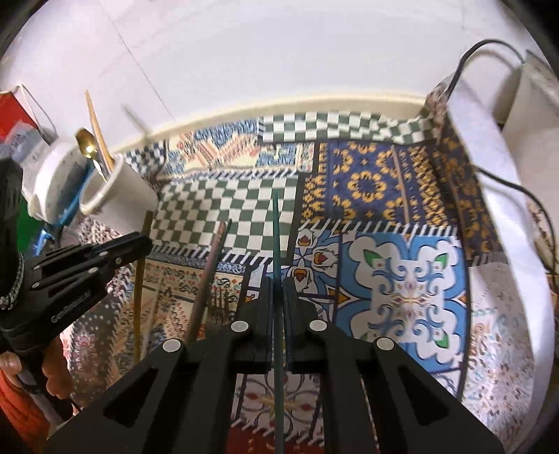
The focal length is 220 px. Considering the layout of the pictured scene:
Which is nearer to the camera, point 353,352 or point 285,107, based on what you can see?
point 353,352

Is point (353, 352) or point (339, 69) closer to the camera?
point (353, 352)

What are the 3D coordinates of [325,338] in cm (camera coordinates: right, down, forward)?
(1.8, 3.7, 6.6)

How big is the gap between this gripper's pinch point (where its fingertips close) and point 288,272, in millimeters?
63

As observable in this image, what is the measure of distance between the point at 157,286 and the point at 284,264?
0.501 feet

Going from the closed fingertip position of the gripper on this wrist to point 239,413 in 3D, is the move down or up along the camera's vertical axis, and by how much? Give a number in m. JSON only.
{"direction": "down", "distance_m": 0.129}

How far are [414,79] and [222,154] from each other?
0.955 feet

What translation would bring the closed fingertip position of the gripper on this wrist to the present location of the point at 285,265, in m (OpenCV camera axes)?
(0.010, -0.005, 0.065)

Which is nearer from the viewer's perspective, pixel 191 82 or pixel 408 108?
pixel 408 108

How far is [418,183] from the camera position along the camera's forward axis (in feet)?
0.652

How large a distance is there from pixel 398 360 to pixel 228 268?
7.11 inches

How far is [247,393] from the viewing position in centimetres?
15.0

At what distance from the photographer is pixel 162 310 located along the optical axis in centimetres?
20.6

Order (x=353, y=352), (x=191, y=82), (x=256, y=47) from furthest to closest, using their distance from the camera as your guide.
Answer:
(x=191, y=82), (x=256, y=47), (x=353, y=352)

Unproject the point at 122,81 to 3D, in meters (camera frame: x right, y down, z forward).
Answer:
(-0.244, -0.240, 0.218)

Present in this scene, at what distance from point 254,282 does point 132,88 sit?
350 mm

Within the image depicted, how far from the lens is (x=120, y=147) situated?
1.148ft

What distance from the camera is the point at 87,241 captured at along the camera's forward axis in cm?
30.5

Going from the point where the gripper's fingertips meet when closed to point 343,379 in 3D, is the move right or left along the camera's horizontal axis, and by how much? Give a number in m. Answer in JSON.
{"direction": "right", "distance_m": 0.018}

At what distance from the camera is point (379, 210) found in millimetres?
196

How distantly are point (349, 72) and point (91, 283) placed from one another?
12.90 inches

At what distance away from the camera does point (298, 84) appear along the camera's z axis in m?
0.236

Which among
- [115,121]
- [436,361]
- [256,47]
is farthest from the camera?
[115,121]

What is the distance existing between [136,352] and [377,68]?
454 millimetres

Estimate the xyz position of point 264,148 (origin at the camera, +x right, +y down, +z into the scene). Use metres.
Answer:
(-0.012, -0.112, 0.276)

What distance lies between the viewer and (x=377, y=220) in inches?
7.57

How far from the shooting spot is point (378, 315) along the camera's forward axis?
6.10 inches
